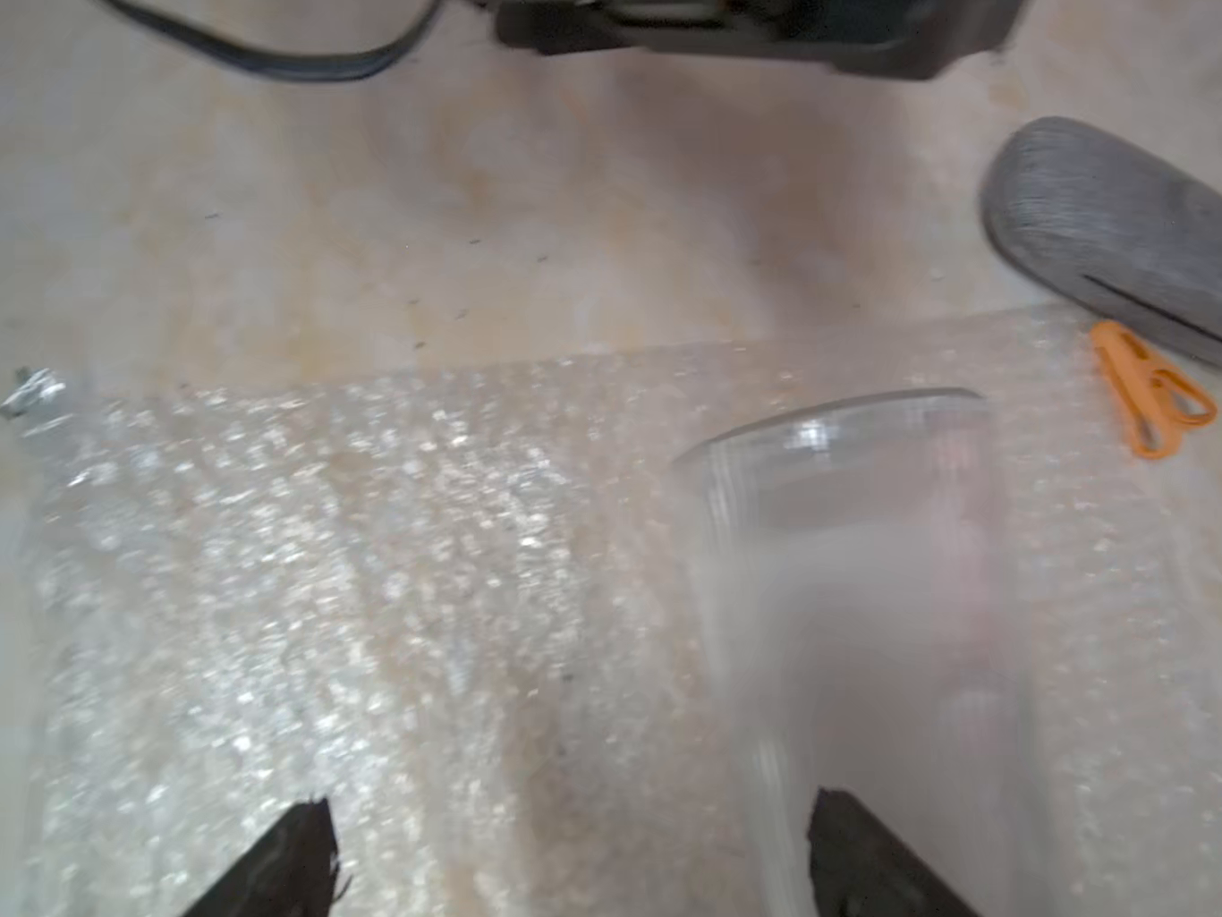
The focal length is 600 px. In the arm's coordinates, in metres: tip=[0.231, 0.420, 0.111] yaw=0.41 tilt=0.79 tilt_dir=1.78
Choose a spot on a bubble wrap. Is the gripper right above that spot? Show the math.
Bubble wrap: pixel (352, 587)
Where the gripper would land: (505, 786)
Gap right in the image ~ -0.050 m
Gap up in the image ~ 0.055 m
Image right, in the arm's axes = (cos(yaw), sin(yaw)) = (cos(0.41), sin(0.41)) = (0.917, 0.399)
Image up, in the arm's axes = (-sin(yaw), cos(yaw)) = (-0.399, 0.917)
Move = gap right * image right + gap up * image up = -0.050 * (0.917, 0.399) + 0.055 * (-0.399, 0.917) = (-0.068, 0.030) m
Goal = tip + move = (0.231, 0.420) + (-0.068, 0.030) = (0.163, 0.450) m
Distance to move = sqrt((-0.068)**2 + 0.030**2) = 0.074 m
Lined up (within 0.02 m)? 0.074 >= 0.02, so no
